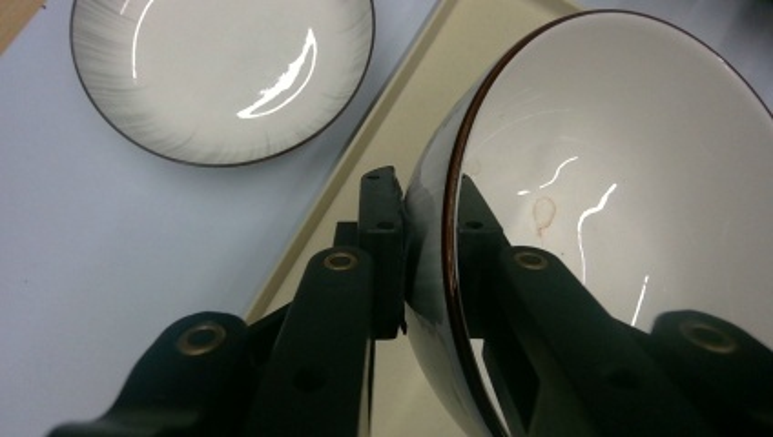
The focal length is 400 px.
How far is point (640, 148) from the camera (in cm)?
12.0
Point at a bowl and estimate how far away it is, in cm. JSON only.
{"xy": [604, 135], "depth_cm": 12.1}
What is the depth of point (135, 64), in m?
0.254
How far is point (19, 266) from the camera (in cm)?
24.1
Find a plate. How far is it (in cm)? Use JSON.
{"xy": [217, 79], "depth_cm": 26.2}
